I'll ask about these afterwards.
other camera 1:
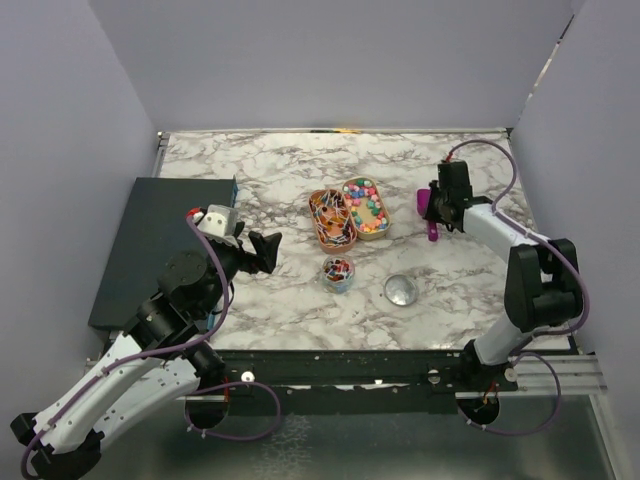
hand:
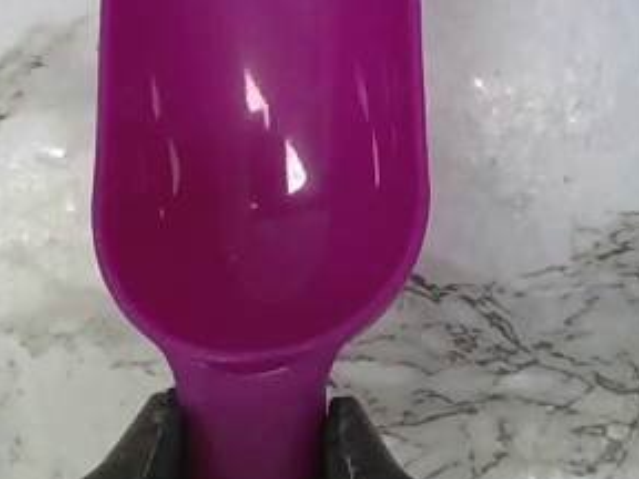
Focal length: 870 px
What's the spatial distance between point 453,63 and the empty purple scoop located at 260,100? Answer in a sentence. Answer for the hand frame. The vector from point 453,63 to the empty purple scoop located at 260,100 has a length of 2.1 in.
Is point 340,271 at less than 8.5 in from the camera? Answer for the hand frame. Yep.
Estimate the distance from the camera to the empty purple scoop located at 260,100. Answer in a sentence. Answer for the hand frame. The camera is separated from the empty purple scoop located at 260,100 by 6.6 in.
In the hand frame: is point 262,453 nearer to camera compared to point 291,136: Yep.
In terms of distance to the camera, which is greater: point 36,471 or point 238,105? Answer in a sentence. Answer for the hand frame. Of the pair point 36,471 and point 238,105, the one farther out is point 36,471.
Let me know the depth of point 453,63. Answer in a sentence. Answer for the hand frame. From the lens, point 453,63 is about 7.8 in away.
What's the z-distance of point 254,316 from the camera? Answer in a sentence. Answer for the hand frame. The estimated depth of point 254,316 from the camera is 5.6 in.
